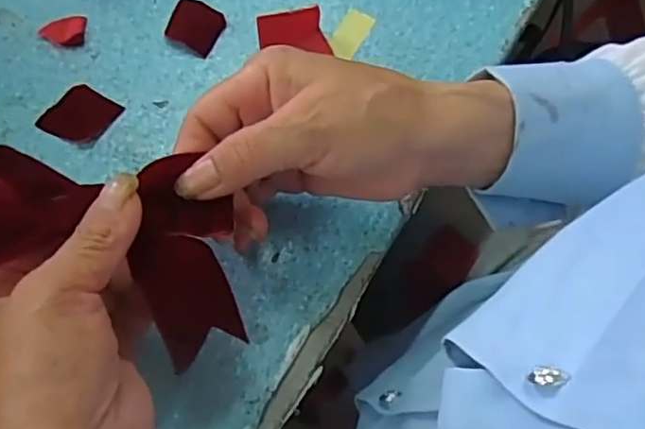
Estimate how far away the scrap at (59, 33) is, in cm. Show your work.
Opposite edges: (37, 32), (86, 32)
Real span ≈ 2.9 cm
Span in pixels = 86 - 37 = 49 px
Focal length ≈ 630 px
Distance = focal length · real span / span in pixels = 630 · 2.9 / 49 = 37.3 cm
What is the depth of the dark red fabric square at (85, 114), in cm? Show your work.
Opposite edges: (35, 123), (124, 108)
Real span ≈ 5.0 cm
Span in pixels = √((124 - 35)² + (123 - 108)²) = 90 px
Distance = focal length · real span / span in pixels = 630 · 5.0 / 90 = 35.0 cm
